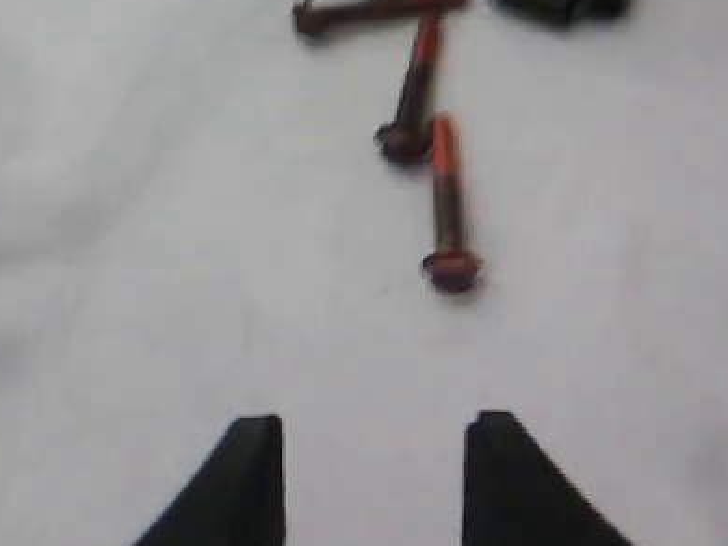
From the lens, the spot at pixel [706, 350] is about 244 millimeters away.
From the viewpoint of this photo, the spot at pixel [25, 266] is 299 millimeters away.
distance from the spot at pixel [25, 266] to the spot at pixel [494, 199] is roughly 154 millimeters
Between the spot at pixel [702, 324] and the spot at pixel [214, 43], the more distant from the lens is the spot at pixel [214, 43].
The spot at pixel [476, 106] is at a depth of 276 millimeters.
The spot at pixel [554, 255] appears at a camera distance of 261 millimeters.
